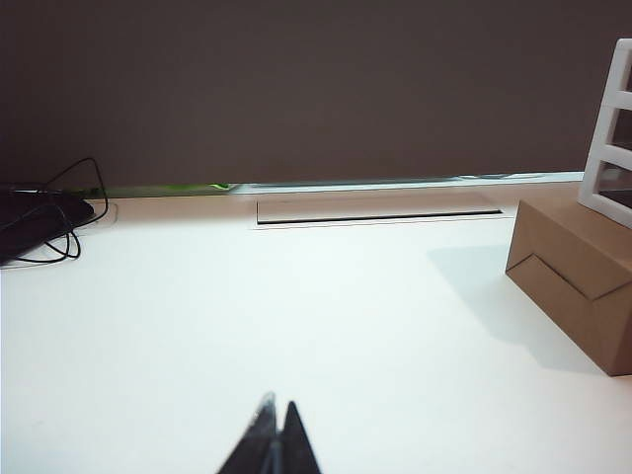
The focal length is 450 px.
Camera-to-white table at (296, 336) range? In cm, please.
approx. 41 centimetres
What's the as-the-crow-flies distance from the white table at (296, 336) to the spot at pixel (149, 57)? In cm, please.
approx. 48 centimetres
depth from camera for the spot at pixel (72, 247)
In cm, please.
approx. 58 centimetres
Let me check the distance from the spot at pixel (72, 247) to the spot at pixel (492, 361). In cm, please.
approx. 51 centimetres
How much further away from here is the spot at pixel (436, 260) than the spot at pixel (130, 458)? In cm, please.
approx. 25 centimetres
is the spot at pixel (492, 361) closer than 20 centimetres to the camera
nope
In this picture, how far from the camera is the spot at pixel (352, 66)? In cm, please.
approx. 69 centimetres
